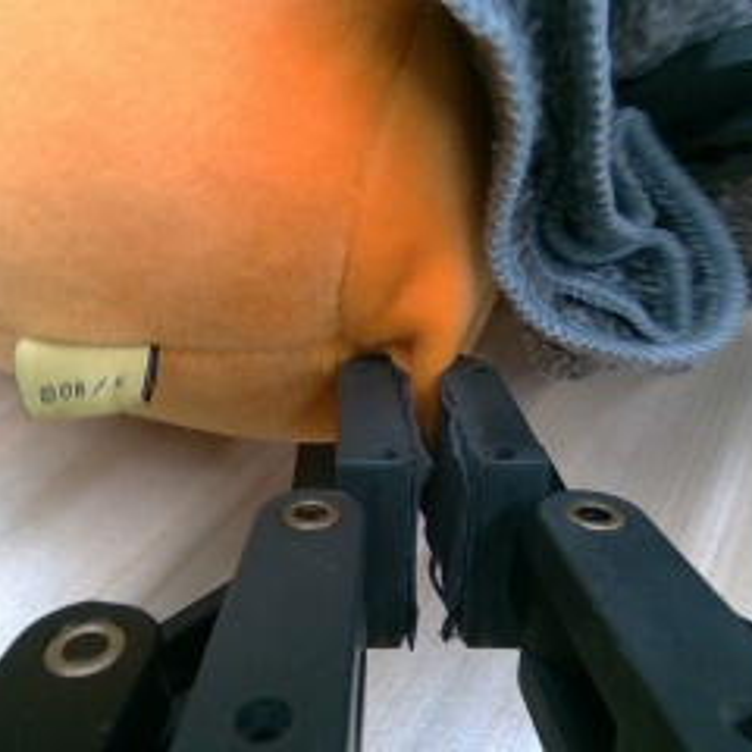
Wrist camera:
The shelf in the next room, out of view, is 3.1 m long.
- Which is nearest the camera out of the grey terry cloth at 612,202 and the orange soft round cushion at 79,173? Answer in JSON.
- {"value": "orange soft round cushion"}
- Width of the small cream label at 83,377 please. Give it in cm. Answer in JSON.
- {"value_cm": 1.1}
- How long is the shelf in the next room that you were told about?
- The shelf in the next room is 3.1 m long.
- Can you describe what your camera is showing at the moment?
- My dark gripper jaws are at a soft orange item that has a small pale yellow tag sewn on its seam. Beside it is a bunched blue-grey fuzzy cloth with a stitched edge. Everything is over a pale surface that looks like wood grain.
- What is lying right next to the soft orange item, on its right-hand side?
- A folded blue-grey fuzzy cloth is next to it on the right.
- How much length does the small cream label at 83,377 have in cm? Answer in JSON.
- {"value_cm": 1.9}
